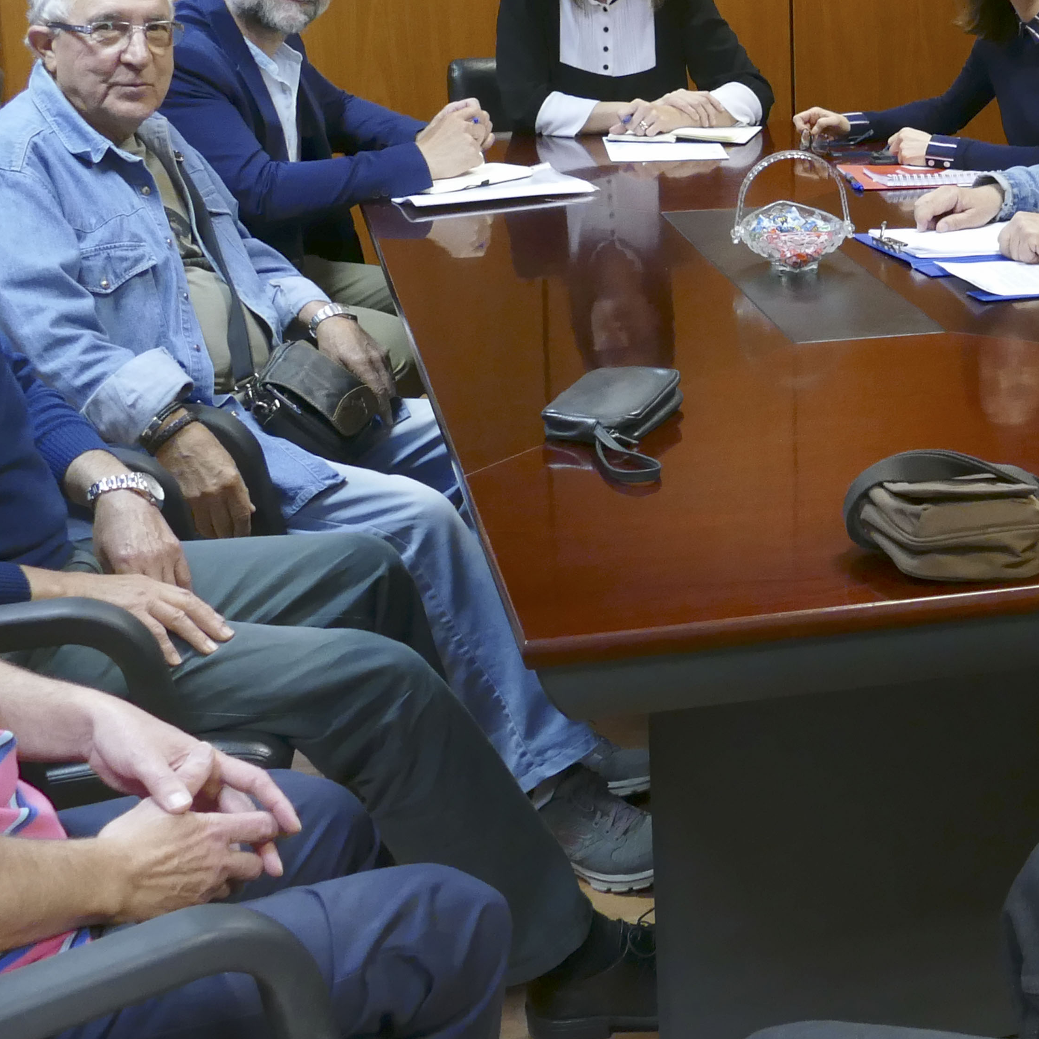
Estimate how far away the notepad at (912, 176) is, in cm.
305.0
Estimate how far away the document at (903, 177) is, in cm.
305.0
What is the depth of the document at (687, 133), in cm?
348.2
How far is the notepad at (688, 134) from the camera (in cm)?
348.2
